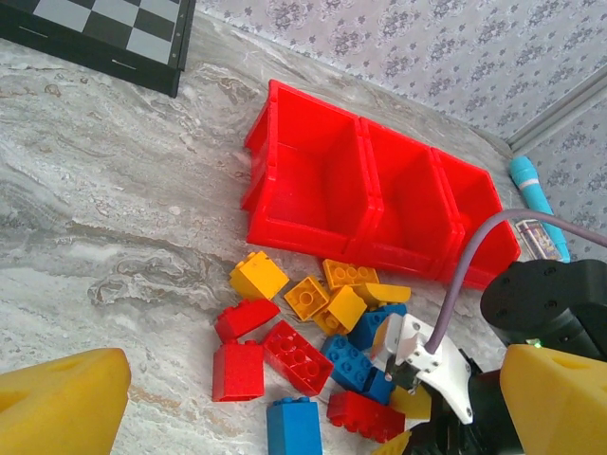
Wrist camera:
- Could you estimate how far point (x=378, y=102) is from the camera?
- 0.665 m
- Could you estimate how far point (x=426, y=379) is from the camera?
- 0.253 m
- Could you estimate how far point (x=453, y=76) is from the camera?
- 0.738 m
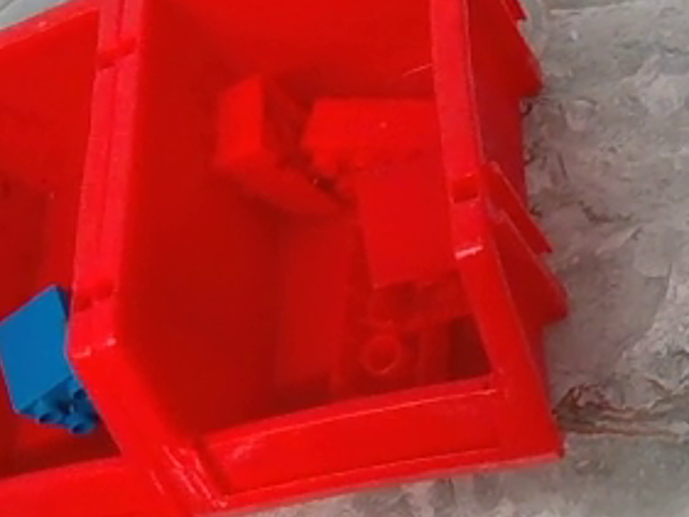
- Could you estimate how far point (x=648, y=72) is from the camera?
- 0.324 m
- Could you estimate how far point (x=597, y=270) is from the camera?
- 0.302 m
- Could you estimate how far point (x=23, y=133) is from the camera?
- 0.409 m
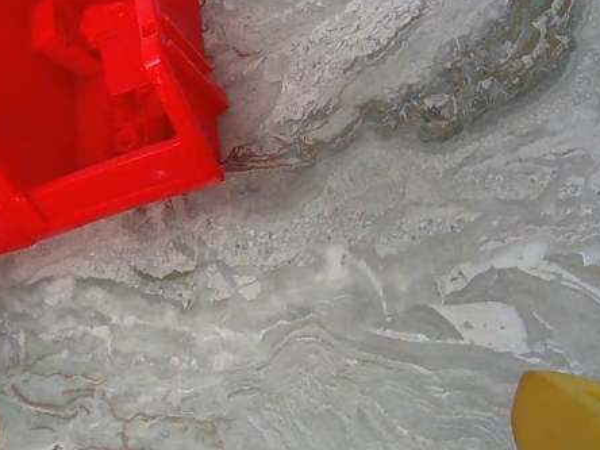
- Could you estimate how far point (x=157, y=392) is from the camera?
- 0.268 m
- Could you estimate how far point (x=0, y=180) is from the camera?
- 0.260 m
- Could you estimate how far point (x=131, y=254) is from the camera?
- 0.295 m
